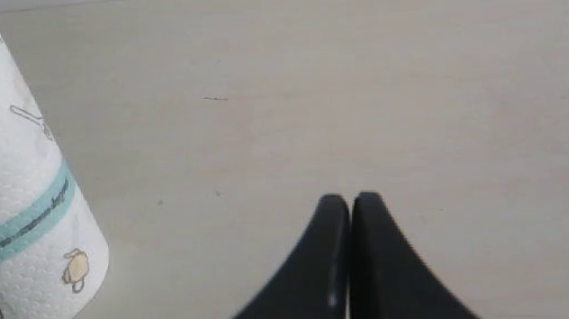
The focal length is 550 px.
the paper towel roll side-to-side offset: 157 millimetres to the left
